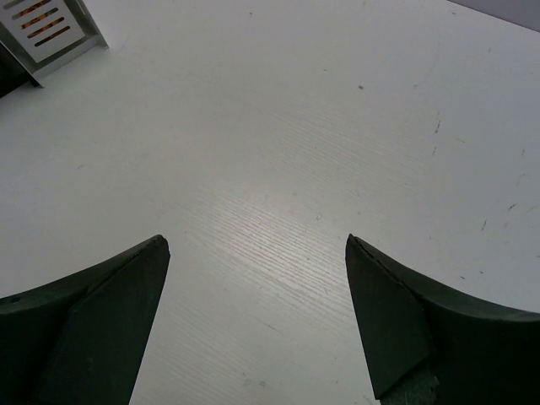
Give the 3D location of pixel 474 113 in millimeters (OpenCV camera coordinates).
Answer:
(266, -122, 425)

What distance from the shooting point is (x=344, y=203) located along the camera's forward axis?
0.384m

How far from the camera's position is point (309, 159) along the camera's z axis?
1.333 ft

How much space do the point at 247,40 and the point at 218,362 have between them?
42.6 cm

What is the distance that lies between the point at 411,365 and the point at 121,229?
36.2 centimetres

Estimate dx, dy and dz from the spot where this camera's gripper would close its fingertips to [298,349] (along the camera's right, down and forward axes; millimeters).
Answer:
(34, 126, 179)

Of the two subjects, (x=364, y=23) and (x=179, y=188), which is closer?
(x=179, y=188)

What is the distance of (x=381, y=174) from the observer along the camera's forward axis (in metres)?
0.397

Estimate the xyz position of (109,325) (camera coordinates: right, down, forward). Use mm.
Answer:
(-47, 35, 96)

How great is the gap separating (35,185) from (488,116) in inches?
22.76

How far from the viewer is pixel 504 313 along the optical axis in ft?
0.228

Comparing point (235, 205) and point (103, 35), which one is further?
point (103, 35)

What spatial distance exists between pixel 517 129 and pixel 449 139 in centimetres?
9.1

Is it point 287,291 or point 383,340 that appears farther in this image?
point 287,291

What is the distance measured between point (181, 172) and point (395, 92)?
29.9cm

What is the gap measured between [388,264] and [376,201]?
11.38 inches

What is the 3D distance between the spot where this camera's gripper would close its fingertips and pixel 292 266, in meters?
0.217

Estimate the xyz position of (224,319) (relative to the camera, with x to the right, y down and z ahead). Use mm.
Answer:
(-48, 116, 341)

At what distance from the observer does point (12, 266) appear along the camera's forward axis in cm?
36.5

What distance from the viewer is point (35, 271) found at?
14.27 inches

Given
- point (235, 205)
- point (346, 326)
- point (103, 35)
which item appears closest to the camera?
point (346, 326)

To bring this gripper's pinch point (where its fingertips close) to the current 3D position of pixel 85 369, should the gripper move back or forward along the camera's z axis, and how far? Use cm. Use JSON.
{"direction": "back", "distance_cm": 6.5}

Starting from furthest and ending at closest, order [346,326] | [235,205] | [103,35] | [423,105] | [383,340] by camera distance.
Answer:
1. [103,35]
2. [423,105]
3. [235,205]
4. [346,326]
5. [383,340]

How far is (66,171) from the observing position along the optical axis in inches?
16.03

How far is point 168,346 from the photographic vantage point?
1.090 ft

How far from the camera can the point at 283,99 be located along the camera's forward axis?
439 millimetres

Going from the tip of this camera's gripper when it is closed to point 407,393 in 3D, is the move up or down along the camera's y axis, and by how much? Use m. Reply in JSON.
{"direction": "down", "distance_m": 0.032}
